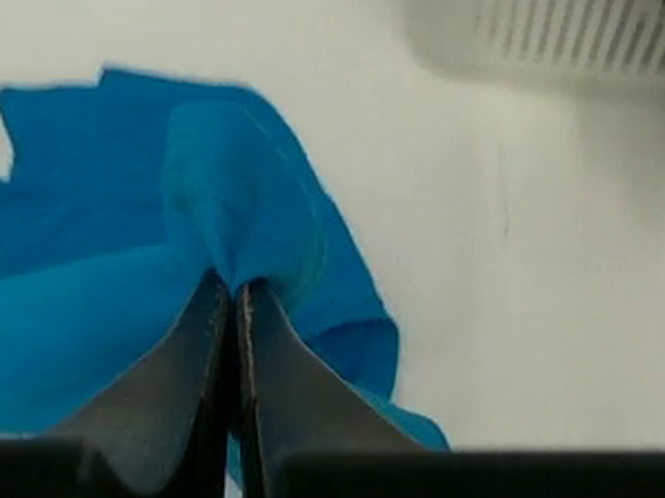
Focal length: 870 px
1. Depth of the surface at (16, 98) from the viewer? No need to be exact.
60 cm.
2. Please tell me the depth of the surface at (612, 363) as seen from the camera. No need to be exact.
50 cm.
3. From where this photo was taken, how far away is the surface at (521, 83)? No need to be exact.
59 cm.
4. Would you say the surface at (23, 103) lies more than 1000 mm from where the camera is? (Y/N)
N.
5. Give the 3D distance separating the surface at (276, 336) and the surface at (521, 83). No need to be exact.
51 cm.
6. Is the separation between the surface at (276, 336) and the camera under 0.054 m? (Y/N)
N.
